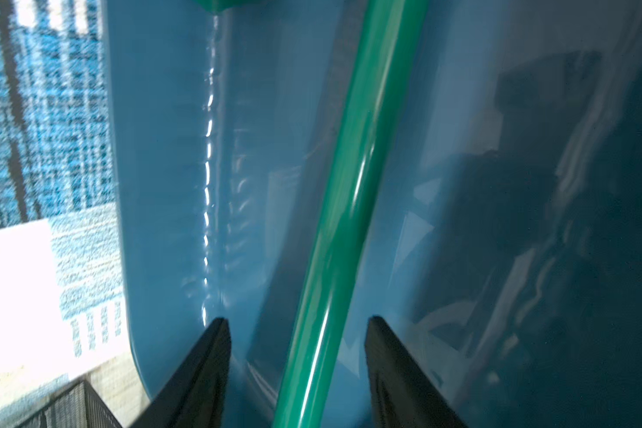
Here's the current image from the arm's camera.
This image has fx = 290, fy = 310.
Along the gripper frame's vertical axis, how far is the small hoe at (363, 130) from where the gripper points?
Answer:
Up by 2.0 in
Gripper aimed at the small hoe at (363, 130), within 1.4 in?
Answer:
No
